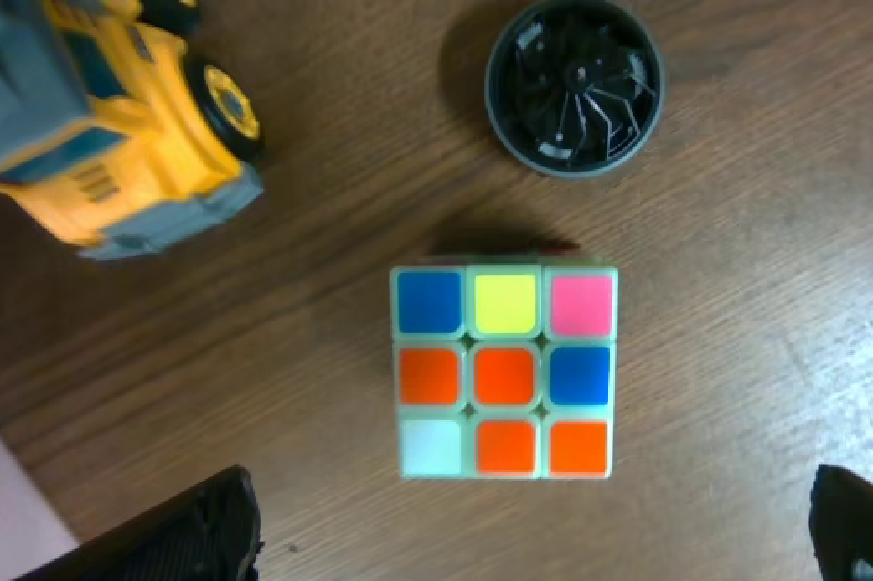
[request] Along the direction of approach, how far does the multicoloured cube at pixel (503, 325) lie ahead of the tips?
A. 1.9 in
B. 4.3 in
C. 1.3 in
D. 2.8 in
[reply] A
